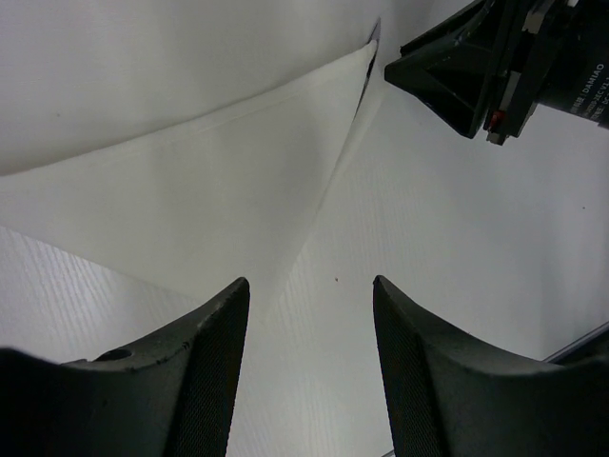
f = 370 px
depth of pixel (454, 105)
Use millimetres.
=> 241 millimetres.
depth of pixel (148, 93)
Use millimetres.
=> 222 millimetres.
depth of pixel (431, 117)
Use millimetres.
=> 312 millimetres.
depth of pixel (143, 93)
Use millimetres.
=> 220 millimetres.
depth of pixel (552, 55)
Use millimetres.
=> 170 millimetres.
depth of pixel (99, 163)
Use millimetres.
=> 219 millimetres.
